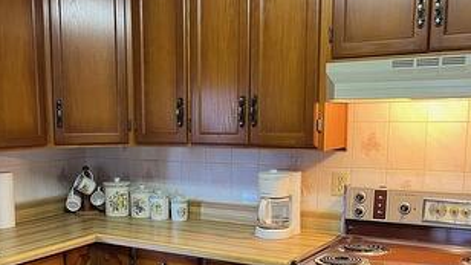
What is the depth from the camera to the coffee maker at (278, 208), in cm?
250.8
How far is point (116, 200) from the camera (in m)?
3.127
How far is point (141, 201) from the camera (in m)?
3.066
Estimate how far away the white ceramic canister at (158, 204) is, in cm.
299.0
